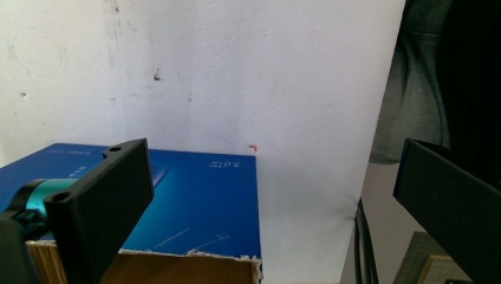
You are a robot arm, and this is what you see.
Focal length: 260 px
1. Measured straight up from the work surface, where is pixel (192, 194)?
About 9.5 centimeters
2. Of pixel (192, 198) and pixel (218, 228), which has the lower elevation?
Pixel (192, 198)
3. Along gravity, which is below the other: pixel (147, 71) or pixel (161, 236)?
Pixel (147, 71)
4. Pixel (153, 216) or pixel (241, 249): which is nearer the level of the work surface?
Pixel (153, 216)
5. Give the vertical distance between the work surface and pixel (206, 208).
About 11.3 centimeters
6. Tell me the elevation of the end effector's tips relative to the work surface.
About 18.5 centimeters
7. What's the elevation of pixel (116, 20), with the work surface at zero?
About 0.0 centimeters
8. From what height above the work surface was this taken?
About 28.9 centimeters
